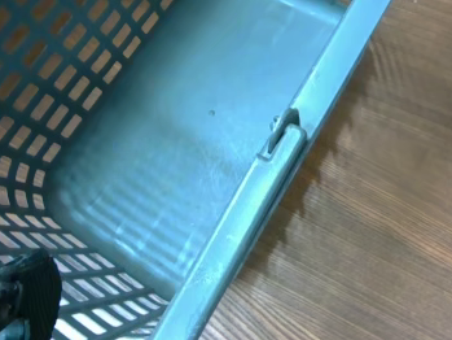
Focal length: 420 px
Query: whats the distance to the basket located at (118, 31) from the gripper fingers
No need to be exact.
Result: 41 cm
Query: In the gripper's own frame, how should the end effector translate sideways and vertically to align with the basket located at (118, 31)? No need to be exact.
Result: 17 cm to the left, then 4 cm down
